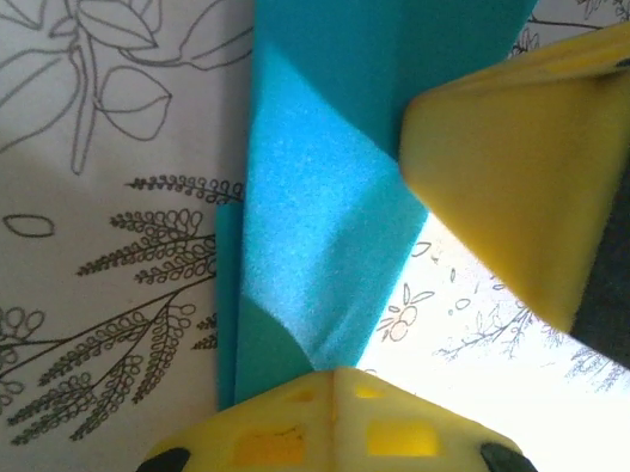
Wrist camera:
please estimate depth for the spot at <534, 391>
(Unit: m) ~0.146 meters.
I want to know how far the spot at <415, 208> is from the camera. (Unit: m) ~0.092 meters.
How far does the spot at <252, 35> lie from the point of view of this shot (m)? ~0.068 meters.
